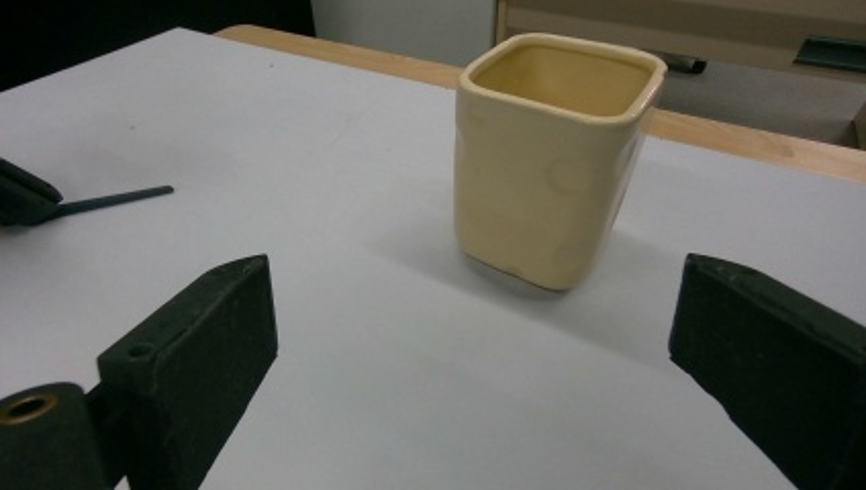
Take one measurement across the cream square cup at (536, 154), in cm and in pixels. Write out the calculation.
Actual size ≈ 12.9 cm
Endpoints: (498, 269), (575, 38)
Size in the image = √((575 - 498)² + (269 - 38)²) = 243 px
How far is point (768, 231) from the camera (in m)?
0.28
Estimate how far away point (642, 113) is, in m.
0.18
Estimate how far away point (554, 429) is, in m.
0.19
